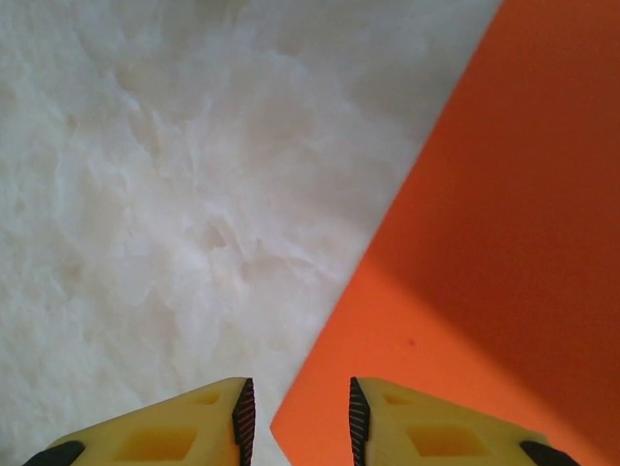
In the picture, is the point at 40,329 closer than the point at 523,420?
No

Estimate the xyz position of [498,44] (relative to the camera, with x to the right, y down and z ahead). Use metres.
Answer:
(0.051, -0.051, 0.114)

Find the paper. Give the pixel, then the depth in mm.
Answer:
(492, 246), 115 mm

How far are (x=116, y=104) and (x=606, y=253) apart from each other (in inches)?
8.23

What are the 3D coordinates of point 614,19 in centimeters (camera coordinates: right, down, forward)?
(7.2, -5.0, 10.1)

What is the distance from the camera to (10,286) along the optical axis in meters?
0.279

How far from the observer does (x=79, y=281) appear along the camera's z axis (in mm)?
234

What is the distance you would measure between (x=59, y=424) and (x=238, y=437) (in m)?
0.246

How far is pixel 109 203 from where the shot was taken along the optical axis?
0.704ft

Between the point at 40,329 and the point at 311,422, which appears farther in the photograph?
the point at 40,329

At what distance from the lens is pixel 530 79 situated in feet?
0.361

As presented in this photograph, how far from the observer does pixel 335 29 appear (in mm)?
143

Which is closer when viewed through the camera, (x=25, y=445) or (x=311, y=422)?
(x=311, y=422)

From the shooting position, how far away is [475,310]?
0.383 ft

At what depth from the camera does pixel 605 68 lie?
0.102 m

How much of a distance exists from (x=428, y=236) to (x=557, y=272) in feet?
0.111

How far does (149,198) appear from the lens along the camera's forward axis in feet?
0.649

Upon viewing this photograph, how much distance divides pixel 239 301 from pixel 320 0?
0.117m
